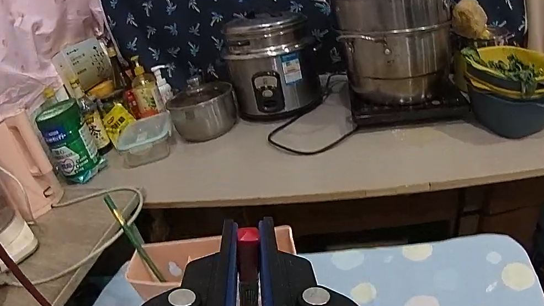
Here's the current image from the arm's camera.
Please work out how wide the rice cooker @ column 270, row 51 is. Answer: Roughly 224 mm.
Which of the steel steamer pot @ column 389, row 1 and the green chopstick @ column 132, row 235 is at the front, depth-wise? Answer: That would be the green chopstick.
